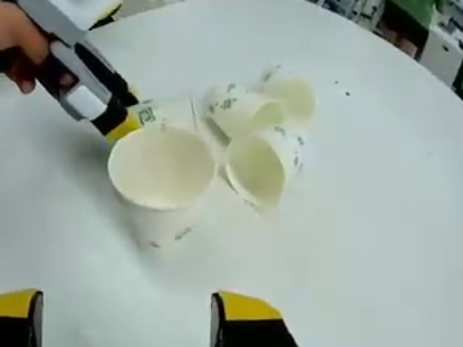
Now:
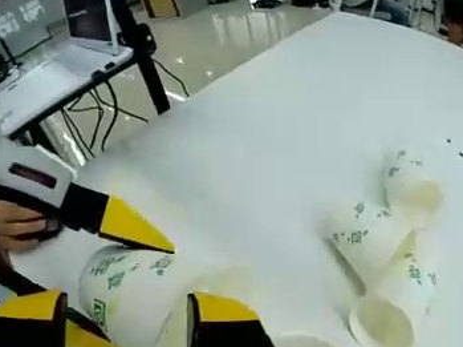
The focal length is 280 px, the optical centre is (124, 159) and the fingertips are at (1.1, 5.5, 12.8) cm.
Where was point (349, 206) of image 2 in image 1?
[225, 86]
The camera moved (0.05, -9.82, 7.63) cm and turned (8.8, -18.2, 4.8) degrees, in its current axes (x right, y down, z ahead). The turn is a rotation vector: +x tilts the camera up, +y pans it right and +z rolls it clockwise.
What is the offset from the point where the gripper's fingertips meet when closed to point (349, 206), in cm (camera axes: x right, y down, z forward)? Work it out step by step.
In image 1: (225, 86)
Lens distortion: too large to triangulate
Depth ≈ 19.2 cm
Right of the camera ≈ 20.6 cm
Down from the camera ≈ 4.3 cm
From the fingertips = (right, down, depth) − fingertips = (20.6, 4.3, 19.2) − (1.1, 5.5, 12.8) = (19.5, -1.2, 6.4) cm
Is that point where the fingertips would close? no
